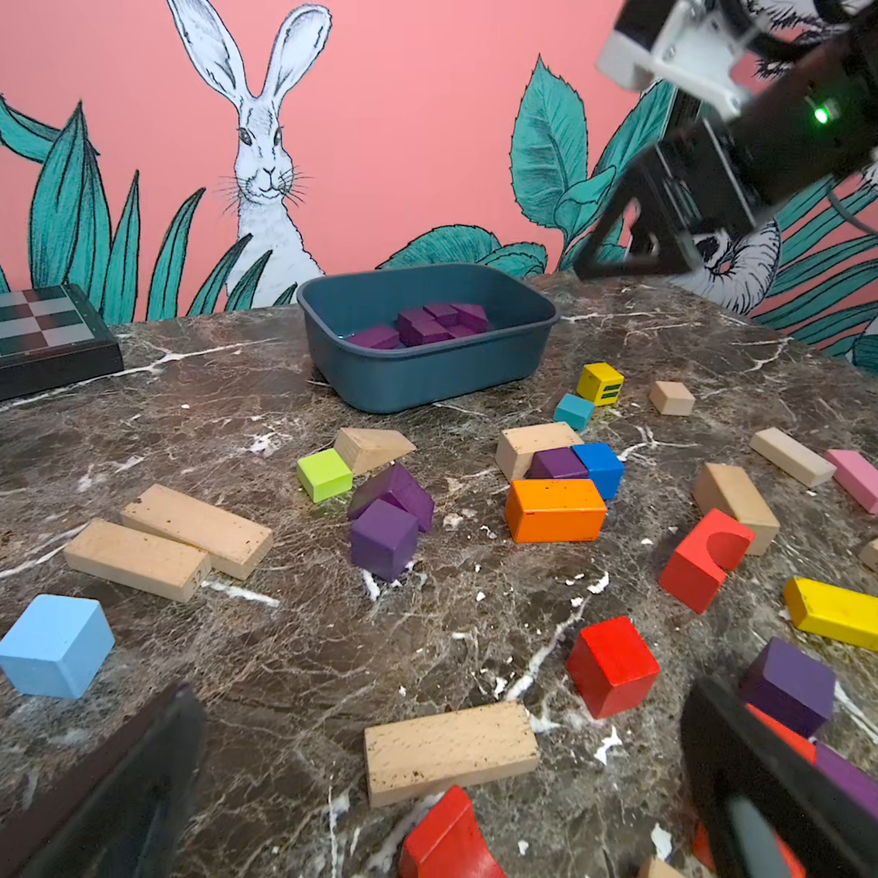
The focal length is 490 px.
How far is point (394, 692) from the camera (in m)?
0.243
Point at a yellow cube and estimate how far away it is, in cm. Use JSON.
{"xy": [599, 385], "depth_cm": 46.2}
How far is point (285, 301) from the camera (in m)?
0.628
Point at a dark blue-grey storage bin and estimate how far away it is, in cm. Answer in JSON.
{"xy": [385, 382], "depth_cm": 41.1}
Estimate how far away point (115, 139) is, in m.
0.468
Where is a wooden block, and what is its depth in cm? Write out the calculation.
Location: (477, 745)
Endpoints: (368, 768), (533, 734)
Span in pixels = sqrt((533 - 368)^2 + (768 - 734)^2) = 168 px
Real span ≈ 7.3 cm
Distance from the camera = focal length * real span / span in pixels = 490 * 7.3 / 168 = 21.3 cm
